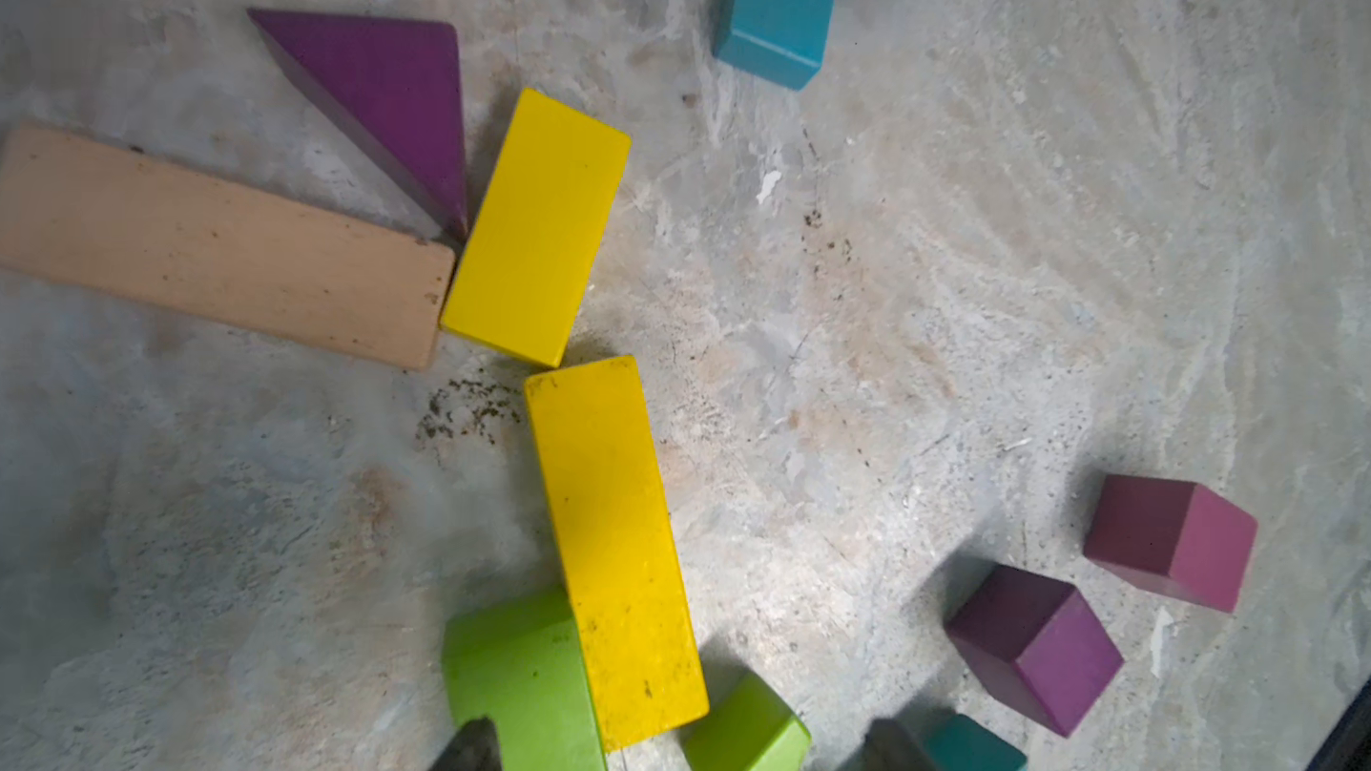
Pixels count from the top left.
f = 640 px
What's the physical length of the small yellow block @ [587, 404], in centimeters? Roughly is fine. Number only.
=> 9
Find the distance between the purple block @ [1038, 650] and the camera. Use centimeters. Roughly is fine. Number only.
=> 18
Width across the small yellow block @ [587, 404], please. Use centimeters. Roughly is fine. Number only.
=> 3
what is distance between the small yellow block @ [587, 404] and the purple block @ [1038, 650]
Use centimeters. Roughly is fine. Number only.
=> 14
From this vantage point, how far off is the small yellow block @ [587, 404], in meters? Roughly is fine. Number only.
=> 0.16
